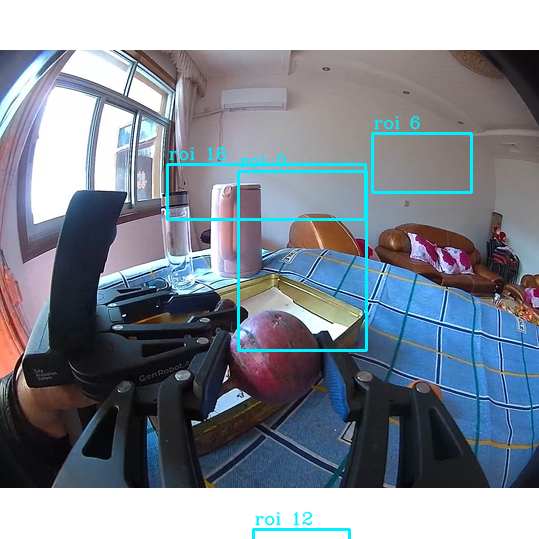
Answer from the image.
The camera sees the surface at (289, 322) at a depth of 0.10 m.
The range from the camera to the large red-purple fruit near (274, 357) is 0.09 m.
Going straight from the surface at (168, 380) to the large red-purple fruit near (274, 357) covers 0.05 m.
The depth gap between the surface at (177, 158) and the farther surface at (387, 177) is 0.36 m.
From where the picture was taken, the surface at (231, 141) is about 2.08 m away.
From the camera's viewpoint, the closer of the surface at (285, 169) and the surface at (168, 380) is the surface at (168, 380).
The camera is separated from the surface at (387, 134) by 1.92 m.
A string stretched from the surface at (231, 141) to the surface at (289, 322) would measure 2.69 m.
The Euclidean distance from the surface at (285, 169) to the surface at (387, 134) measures 1.56 m.
